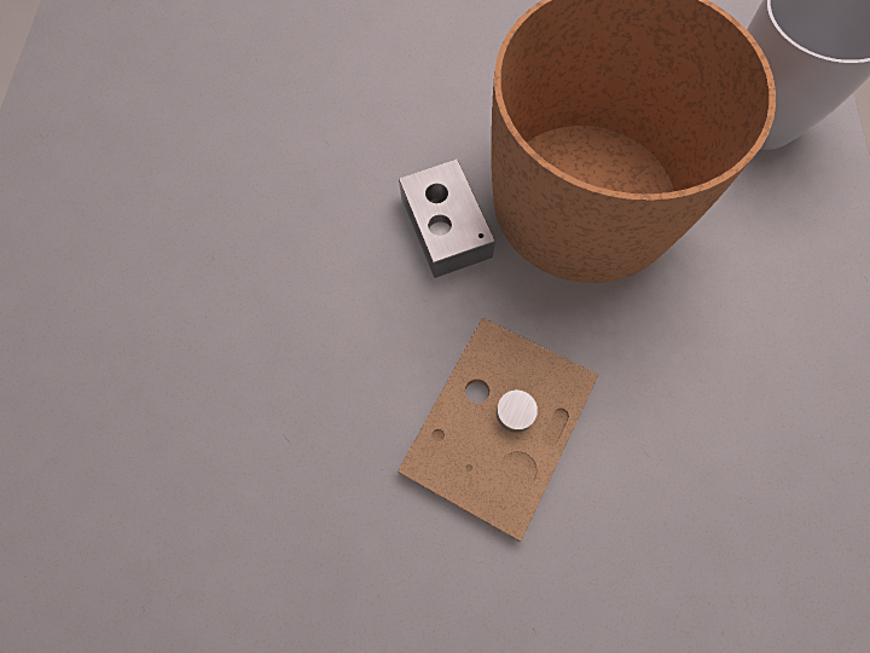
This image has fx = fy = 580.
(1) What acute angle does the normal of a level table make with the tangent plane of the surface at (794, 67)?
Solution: 1°
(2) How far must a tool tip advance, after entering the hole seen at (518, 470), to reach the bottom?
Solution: 0.3 centimeters
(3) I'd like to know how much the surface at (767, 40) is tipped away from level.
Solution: 90°
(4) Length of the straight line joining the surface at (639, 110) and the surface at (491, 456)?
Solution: 32.1 centimeters
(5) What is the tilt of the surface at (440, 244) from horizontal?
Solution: 0°
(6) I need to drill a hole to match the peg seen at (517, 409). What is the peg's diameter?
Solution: 2.9 centimeters
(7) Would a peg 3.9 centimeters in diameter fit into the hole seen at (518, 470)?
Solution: no
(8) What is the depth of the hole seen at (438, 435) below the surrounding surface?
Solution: 0.4 centimeters
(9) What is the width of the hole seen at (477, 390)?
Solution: 1.9 centimeters
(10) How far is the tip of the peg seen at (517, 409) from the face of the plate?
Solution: 1.3 centimeters
